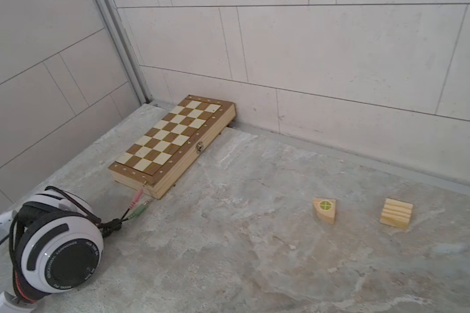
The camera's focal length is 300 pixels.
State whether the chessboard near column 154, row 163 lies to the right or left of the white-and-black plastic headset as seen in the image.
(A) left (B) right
B
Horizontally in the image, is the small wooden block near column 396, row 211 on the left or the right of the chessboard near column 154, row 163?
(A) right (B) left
A
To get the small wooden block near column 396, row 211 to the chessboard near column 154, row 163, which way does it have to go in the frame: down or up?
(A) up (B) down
A
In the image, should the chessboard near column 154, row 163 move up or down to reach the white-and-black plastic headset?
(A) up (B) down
B
